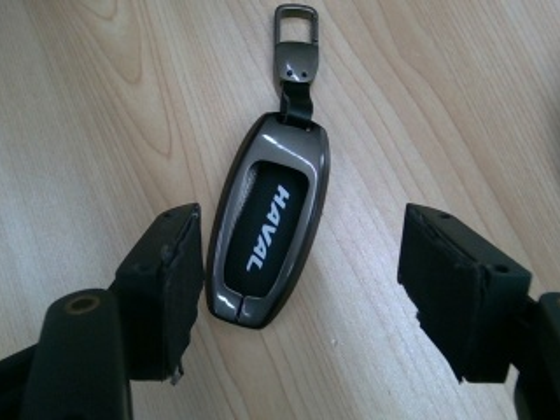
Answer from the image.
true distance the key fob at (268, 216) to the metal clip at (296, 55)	75 mm
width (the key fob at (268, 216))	40 mm
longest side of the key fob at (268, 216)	82 mm
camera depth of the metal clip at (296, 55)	173 mm
